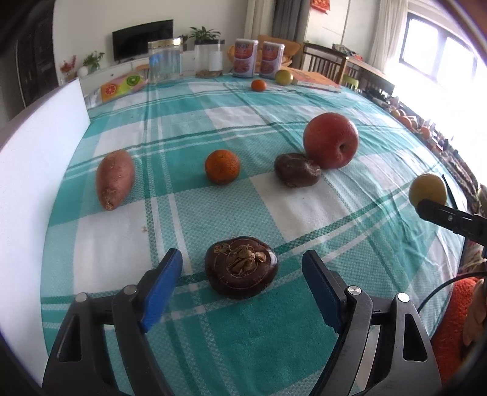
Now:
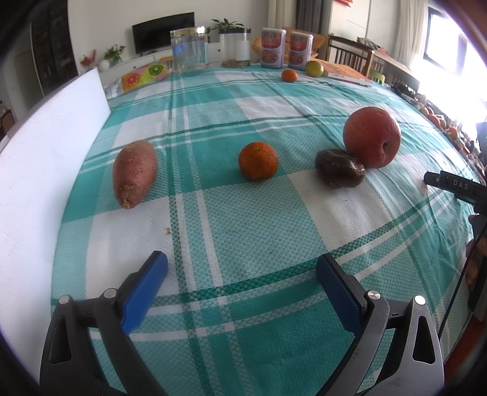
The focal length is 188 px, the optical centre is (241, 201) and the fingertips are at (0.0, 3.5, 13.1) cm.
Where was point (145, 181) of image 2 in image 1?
[124, 186]
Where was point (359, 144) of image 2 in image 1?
[315, 147]
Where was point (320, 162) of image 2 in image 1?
[277, 165]
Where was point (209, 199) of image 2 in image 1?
[180, 201]
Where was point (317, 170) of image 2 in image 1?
[276, 172]
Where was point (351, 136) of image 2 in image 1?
[308, 140]
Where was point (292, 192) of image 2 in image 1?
[253, 193]
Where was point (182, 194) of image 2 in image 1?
[156, 197]
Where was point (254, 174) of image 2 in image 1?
[217, 178]
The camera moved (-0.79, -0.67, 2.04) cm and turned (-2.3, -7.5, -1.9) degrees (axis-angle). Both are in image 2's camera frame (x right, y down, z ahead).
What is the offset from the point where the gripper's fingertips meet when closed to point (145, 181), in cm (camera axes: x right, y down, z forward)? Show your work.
Match in image 1: (124, 186)
Lens distortion: too large to triangulate
Depth ≈ 12.6 cm
Right of the camera ≈ -7.1 cm
Down from the camera ≈ -1.5 cm
From the fingertips = (right, down, depth) - fingertips = (-7.1, -1.5, 12.6) - (0.0, 3.5, 13.1) = (-7.1, -5.0, -0.5) cm
Would closing now pinch that exact spot? no
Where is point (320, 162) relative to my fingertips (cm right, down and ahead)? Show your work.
Match in image 1: (277, 165)
Lens distortion: too large to triangulate
Depth ≈ 14.4 cm
Right of the camera ≈ 6.6 cm
Down from the camera ≈ -3.2 cm
From the fingertips = (right, down, depth) - fingertips = (6.6, -3.2, 14.4) - (0.0, 3.5, 13.1) = (6.6, -6.7, 1.3) cm
Would closing now pinch that exact spot? no
